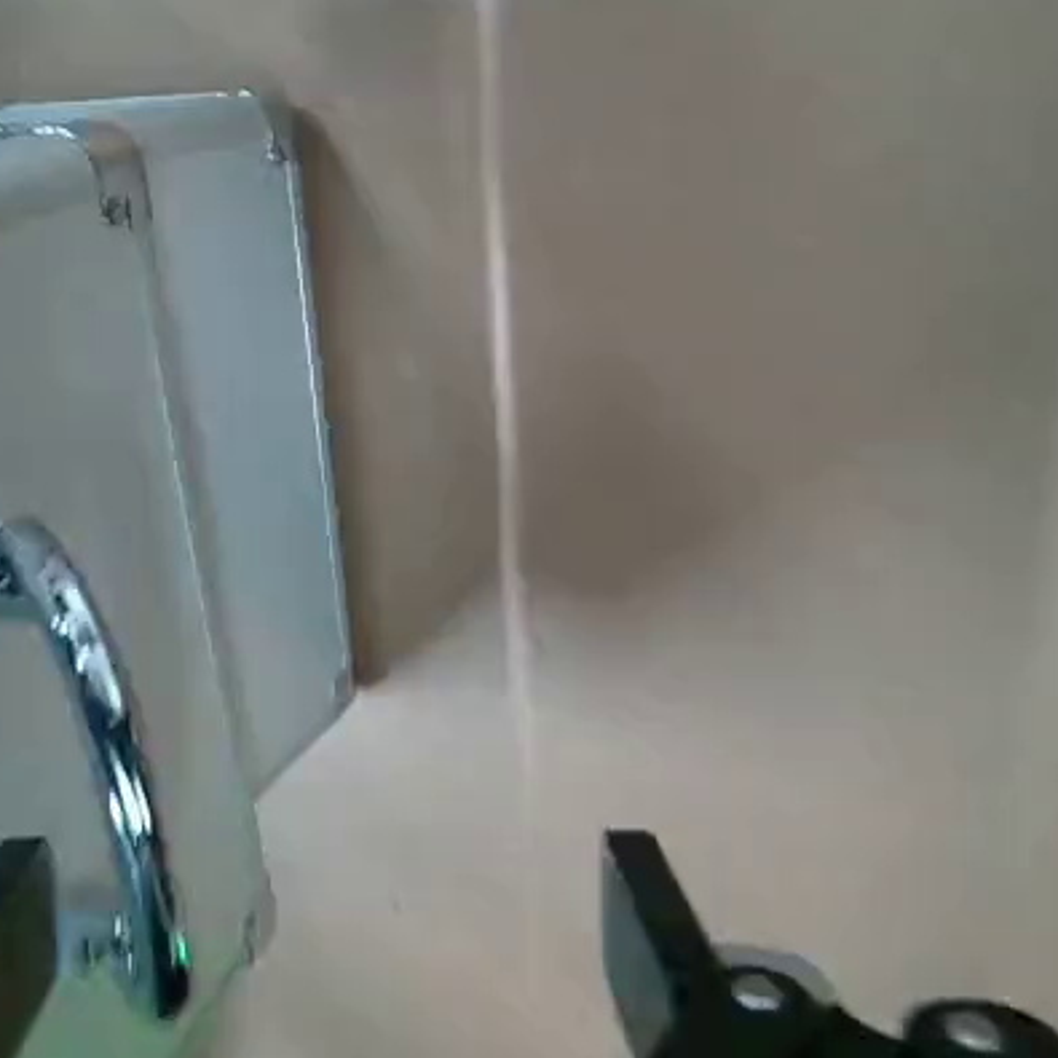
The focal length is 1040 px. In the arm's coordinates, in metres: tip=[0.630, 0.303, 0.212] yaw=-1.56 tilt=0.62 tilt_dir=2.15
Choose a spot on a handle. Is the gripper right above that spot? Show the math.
Handle: pixel (22, 569)
Spot straight below the gripper: (718, 414)
Offset right in the image ≈ -0.117 m
Offset up in the image ≈ -0.005 m
Image right, in the arm's axes = (cos(yaw), sin(yaw)) = (cos(-1.56), sin(-1.56)) = (0.011, -1.000)
Image up, in the arm's axes = (-sin(yaw), cos(yaw)) = (1.000, 0.011)
Move = offset right × image right + offset up × image up = -0.117 × (0.011, -1.000) + (-0.005) × (1.000, 0.011) = (-0.006, 0.117) m
Goal = tip + move = (0.630, 0.303) + (-0.006, 0.117) = (0.624, 0.420) m
Length of the move = √((-0.006)² + 0.117²) = 0.117 m
Lined up (within 0.02 m)? 0.117 ≥ 0.02, so no
